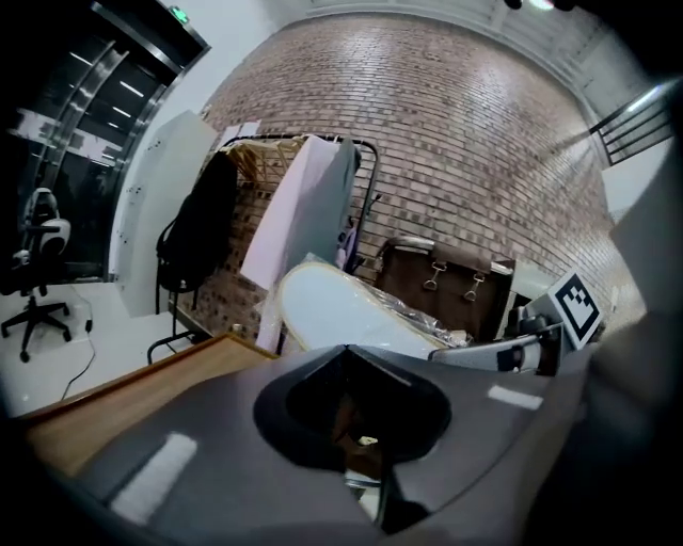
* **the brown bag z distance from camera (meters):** 0.329
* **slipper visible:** No.
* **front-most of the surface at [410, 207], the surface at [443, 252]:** surface at [443, 252]
